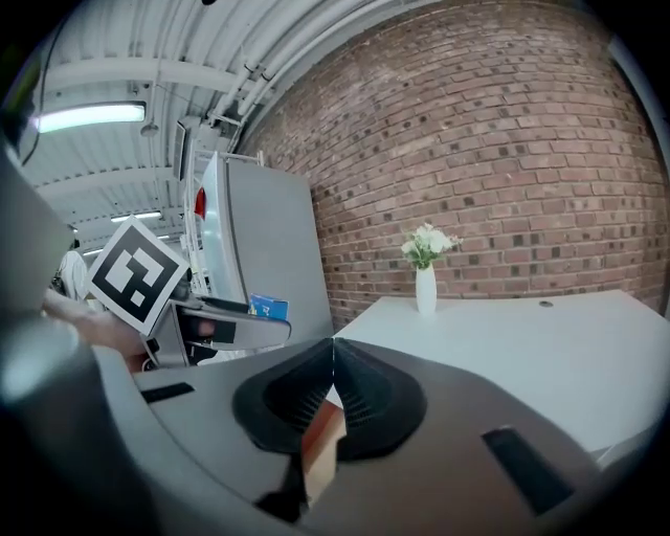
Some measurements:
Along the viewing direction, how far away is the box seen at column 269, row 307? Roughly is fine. 0.17 m
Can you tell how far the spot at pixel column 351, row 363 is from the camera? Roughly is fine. 0.08 m
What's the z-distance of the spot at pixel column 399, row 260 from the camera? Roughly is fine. 0.72 m
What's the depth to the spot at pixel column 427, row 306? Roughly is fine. 0.51 m
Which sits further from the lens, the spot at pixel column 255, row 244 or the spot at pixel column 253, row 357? the spot at pixel column 255, row 244
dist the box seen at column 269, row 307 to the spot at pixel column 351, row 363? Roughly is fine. 0.12 m
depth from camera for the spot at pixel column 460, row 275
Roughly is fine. 0.56 m
